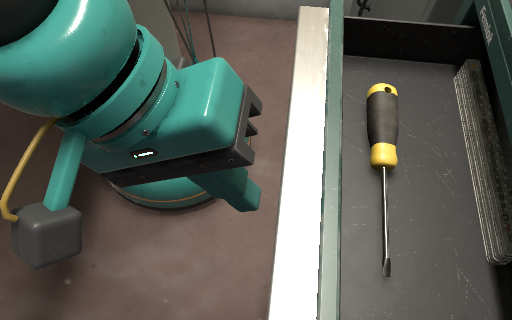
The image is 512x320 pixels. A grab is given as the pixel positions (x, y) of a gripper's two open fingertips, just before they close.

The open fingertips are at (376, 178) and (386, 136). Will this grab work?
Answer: No

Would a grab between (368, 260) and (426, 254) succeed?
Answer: No

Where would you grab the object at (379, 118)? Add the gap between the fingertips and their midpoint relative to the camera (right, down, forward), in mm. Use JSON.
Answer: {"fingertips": [[359, 174], [405, 178]], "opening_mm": 47, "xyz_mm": [132, 17, 397]}

